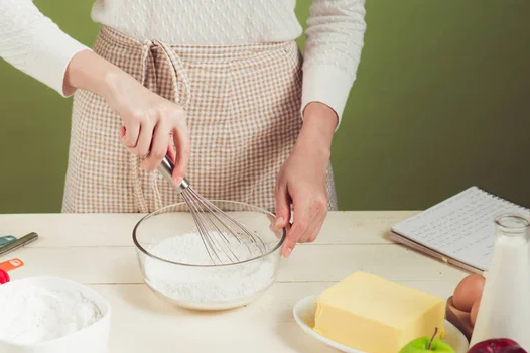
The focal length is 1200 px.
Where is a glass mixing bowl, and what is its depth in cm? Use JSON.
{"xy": [185, 257], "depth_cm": 151.9}
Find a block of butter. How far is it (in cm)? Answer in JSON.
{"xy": [377, 315], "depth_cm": 135.2}
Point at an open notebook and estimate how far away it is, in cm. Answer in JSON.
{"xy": [457, 228], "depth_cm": 165.3}
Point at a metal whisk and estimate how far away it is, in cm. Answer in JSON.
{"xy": [215, 224], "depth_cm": 160.8}
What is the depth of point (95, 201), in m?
1.800
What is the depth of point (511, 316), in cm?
128.9
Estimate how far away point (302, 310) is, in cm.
144.9
